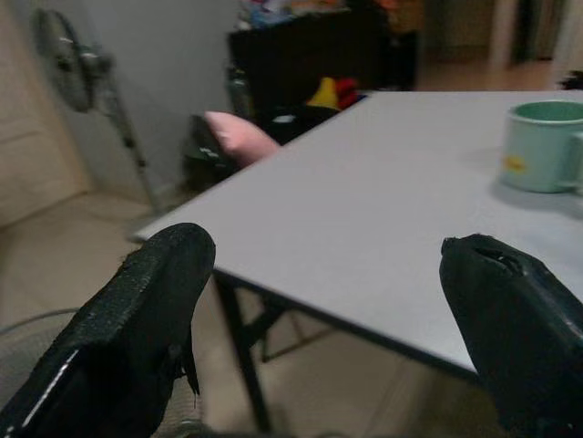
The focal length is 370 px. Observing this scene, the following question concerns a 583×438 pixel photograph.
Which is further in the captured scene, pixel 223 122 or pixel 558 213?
pixel 223 122

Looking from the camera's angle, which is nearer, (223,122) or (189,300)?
(189,300)

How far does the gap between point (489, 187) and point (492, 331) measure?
417mm

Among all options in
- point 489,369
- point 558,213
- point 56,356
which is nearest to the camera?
point 56,356

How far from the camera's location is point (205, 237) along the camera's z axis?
0.311 feet

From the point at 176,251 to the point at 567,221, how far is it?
41.5cm

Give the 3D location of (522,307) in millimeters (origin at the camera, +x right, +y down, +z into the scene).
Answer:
(41, 16, 67)

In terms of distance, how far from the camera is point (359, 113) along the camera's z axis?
0.79m

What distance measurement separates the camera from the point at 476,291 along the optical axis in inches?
3.22

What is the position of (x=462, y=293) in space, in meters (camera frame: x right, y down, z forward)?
(0.040, 0.018, 0.089)

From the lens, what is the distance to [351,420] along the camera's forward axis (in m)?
0.89

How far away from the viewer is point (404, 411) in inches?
34.65

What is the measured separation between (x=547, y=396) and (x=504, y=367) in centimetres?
1.1

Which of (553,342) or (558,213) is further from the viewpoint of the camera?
(558,213)

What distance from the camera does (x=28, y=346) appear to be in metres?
0.64

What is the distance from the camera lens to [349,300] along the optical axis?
32.2 cm

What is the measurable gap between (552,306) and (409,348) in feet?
0.72

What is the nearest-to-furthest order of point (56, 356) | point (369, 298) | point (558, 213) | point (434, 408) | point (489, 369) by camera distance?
point (56, 356) < point (489, 369) < point (369, 298) < point (558, 213) < point (434, 408)

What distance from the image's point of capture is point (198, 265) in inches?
3.51

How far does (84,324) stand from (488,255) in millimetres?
79

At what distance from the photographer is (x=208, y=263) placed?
0.319 ft

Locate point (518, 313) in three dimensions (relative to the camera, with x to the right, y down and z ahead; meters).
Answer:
(0.041, 0.017, 0.068)

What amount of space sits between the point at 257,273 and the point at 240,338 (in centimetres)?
24.4
